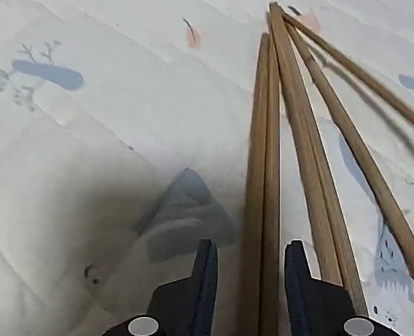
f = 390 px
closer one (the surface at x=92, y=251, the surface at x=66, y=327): the surface at x=66, y=327
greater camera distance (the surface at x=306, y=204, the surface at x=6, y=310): the surface at x=306, y=204
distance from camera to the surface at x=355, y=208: 0.175m
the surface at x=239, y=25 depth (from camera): 0.259m
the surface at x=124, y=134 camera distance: 0.183m
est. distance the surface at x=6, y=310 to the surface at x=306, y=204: 0.135m
